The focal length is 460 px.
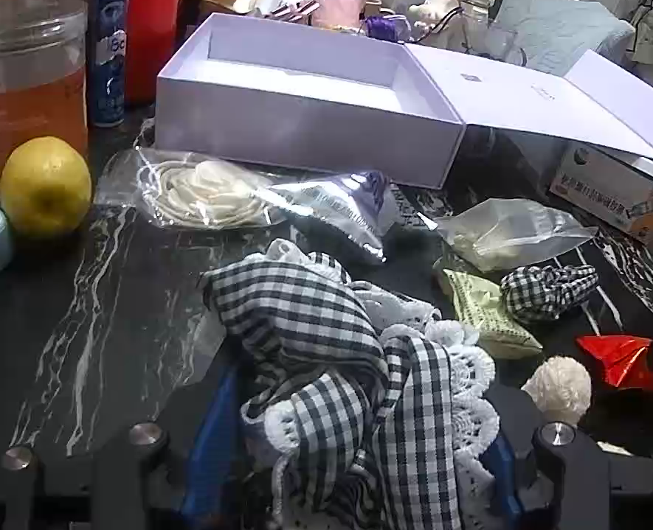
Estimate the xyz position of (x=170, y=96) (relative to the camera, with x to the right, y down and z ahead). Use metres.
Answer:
(-0.107, -0.112, 0.281)

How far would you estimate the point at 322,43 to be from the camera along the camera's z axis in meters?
0.460

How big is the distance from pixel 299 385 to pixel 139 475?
41mm

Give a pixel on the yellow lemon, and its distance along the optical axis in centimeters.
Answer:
(44, 187), 19.0 centimeters

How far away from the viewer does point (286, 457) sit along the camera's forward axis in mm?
86

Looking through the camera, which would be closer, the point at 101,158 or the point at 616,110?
the point at 101,158

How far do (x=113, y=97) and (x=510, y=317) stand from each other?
0.318m

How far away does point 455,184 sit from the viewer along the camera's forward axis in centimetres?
35.9

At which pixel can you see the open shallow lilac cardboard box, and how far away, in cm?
(304, 97), 28.8 cm

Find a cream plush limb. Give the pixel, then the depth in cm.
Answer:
(558, 381), 9.6 cm

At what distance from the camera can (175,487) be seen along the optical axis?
0.070 meters

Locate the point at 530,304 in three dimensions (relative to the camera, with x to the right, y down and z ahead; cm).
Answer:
(10.9, 2.3, 22.6)

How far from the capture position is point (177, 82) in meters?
0.274

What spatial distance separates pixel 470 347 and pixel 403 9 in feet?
2.265

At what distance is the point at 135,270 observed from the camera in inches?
8.68

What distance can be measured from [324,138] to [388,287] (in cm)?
12.3

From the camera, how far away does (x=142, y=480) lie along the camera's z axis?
0.224ft

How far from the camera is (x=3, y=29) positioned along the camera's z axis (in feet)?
0.571

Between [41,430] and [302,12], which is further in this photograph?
[302,12]

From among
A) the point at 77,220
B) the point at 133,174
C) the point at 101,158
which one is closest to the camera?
the point at 77,220
